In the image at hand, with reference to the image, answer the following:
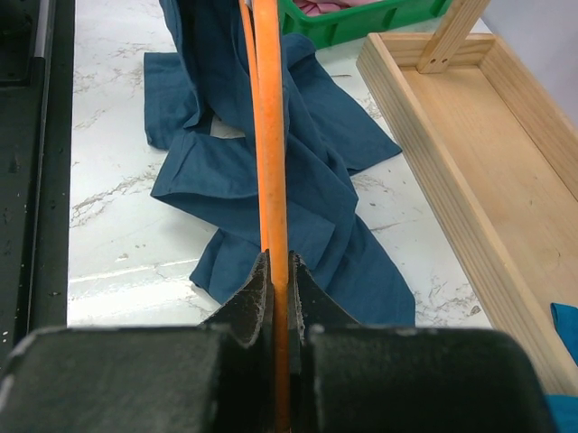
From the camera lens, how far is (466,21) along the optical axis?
47.5 centimetres

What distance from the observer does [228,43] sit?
31.3 cm

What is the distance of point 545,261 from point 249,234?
0.354 m

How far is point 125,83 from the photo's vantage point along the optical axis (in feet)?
1.412

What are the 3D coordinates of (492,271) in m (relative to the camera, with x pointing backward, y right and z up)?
(-0.352, 0.206, -0.054)

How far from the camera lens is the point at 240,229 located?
306 mm

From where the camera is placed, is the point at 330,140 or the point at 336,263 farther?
the point at 330,140

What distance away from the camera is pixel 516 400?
1.20 inches

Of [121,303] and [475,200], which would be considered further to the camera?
[475,200]

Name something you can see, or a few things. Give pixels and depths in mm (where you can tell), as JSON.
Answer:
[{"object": "hanger bar", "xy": [268, 135]}, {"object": "t-shirt", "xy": [236, 172], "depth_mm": 305}]

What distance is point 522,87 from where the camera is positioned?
51.9cm

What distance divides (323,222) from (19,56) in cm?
40.6

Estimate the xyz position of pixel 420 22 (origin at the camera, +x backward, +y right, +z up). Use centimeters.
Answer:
(-62.8, 23.9, 35.1)

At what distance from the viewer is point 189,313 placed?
0.314 metres

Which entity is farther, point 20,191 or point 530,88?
point 530,88

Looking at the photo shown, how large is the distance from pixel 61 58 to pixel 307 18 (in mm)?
316

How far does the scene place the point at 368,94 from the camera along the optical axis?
1.654ft

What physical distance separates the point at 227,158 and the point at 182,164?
0.041 meters
